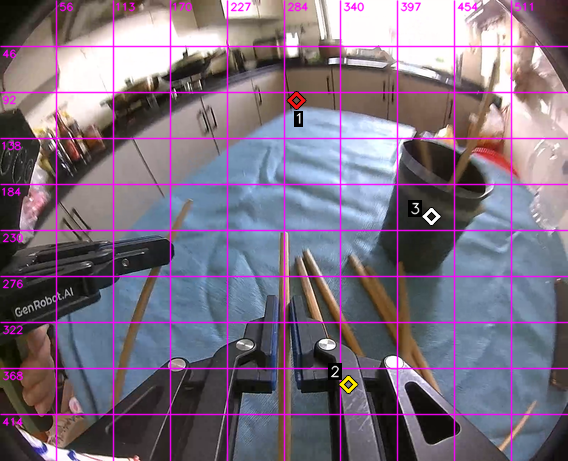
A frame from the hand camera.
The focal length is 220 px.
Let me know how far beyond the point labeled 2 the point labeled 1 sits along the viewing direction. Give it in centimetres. Relative to the point labeled 2, the point labeled 1 is further back by 127.4 cm.
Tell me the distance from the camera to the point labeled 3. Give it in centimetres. The camera's distance to the point labeled 3 comes out to 12.3 cm.
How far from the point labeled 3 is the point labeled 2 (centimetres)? From the point labeled 2 to the point labeled 3 it is 12.4 cm.
